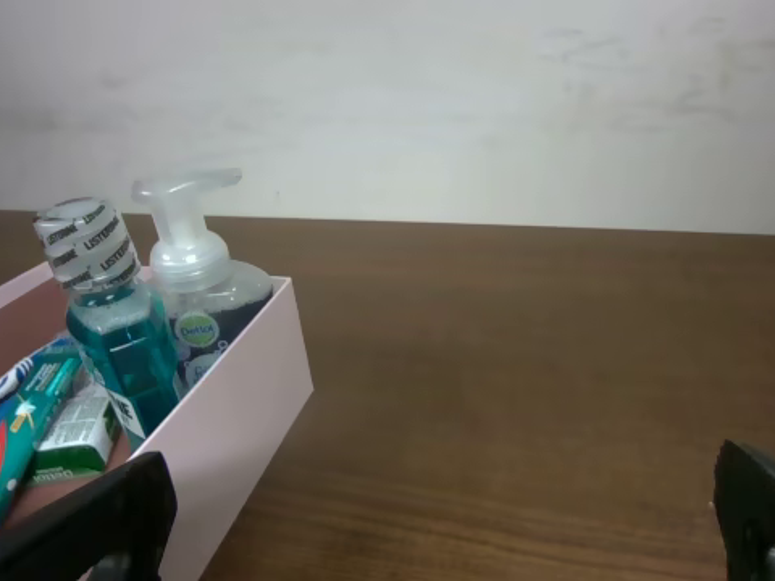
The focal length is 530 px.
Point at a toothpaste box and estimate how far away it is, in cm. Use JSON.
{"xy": [75, 449], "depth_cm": 30.0}
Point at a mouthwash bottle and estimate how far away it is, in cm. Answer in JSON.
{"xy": [117, 325], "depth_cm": 21.6}
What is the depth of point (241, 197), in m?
0.680
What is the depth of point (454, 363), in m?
0.396
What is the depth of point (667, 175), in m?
0.558
